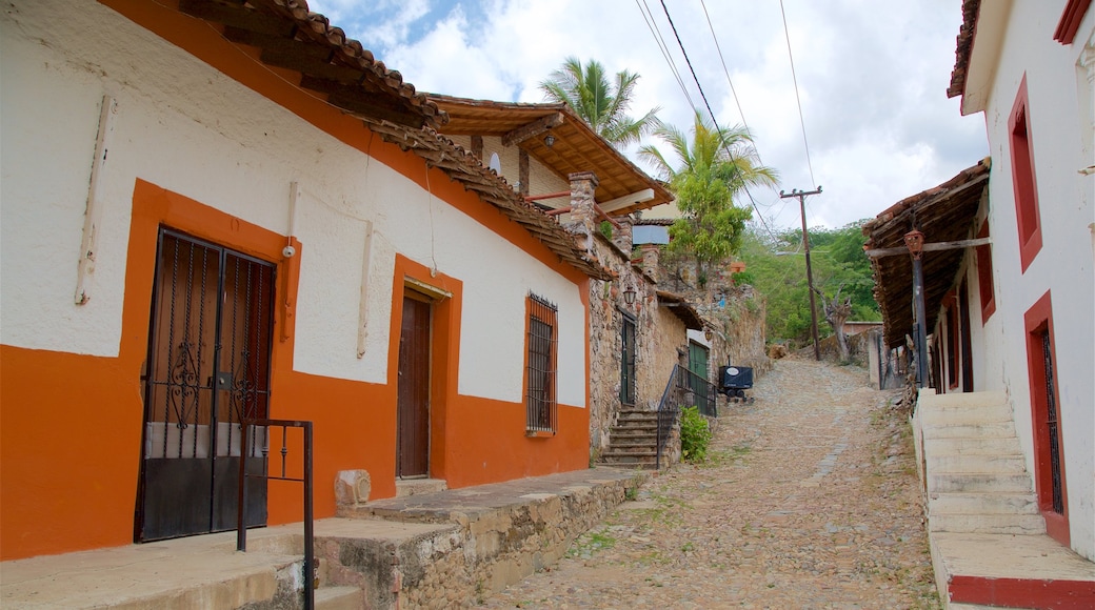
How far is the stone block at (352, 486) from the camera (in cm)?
576.2
